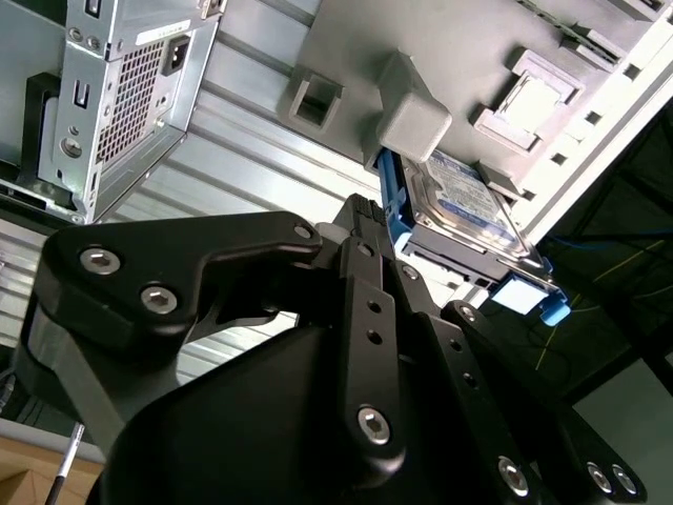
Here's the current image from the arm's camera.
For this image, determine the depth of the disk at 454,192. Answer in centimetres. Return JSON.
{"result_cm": 28.1}

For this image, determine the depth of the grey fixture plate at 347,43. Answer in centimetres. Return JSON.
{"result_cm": 30.9}

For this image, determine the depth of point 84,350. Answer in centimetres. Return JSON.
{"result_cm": 6.9}

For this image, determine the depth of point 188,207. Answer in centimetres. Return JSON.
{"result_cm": 39.7}

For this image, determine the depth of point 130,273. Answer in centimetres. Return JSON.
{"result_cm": 7.4}

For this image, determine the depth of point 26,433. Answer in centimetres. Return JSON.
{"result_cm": 93.3}

